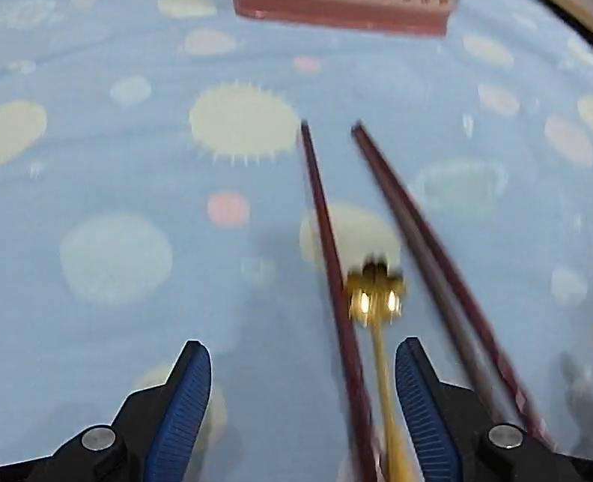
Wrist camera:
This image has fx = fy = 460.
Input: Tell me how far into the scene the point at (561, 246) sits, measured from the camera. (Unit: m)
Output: 0.234 m
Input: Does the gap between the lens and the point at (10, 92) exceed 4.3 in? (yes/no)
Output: yes
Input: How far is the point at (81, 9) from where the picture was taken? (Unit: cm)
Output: 30.1 cm
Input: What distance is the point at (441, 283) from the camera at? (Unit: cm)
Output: 20.4 cm
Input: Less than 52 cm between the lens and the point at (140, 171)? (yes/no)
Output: yes
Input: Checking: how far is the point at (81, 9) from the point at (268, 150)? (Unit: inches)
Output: 8.4 in
